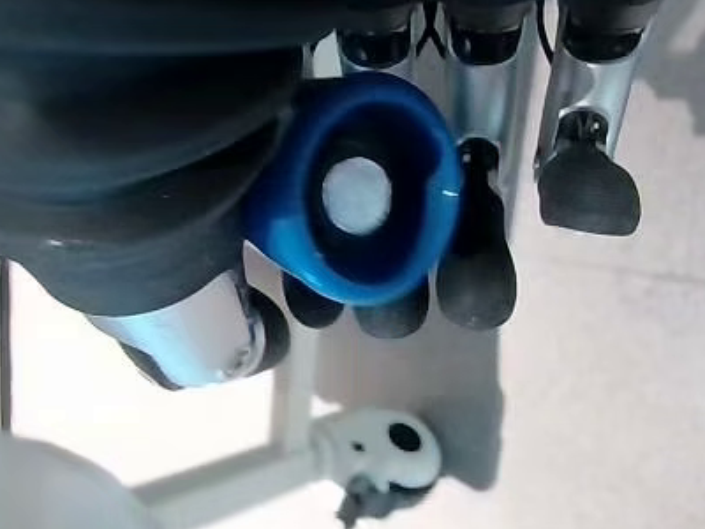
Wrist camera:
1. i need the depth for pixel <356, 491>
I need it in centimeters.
54 cm.
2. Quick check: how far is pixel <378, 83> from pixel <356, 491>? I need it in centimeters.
52 cm.
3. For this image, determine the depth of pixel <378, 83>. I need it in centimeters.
8 cm.
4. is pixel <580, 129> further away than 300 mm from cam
No.
